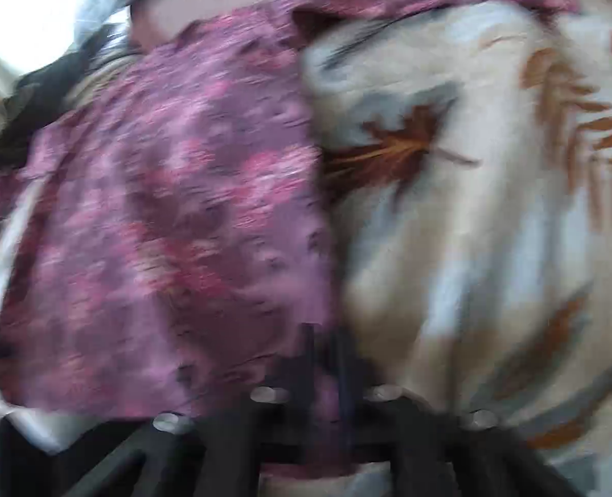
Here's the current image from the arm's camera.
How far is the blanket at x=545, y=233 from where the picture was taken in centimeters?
The distance from the camera to the blanket at x=545, y=233 is 11.8 cm.
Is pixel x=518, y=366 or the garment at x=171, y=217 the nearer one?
Checking pixel x=518, y=366 against the garment at x=171, y=217, the one with less depth is pixel x=518, y=366.
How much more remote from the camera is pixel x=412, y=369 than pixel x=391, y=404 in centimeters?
Relative to pixel x=391, y=404, pixel x=412, y=369 is further back by 5.3 cm.
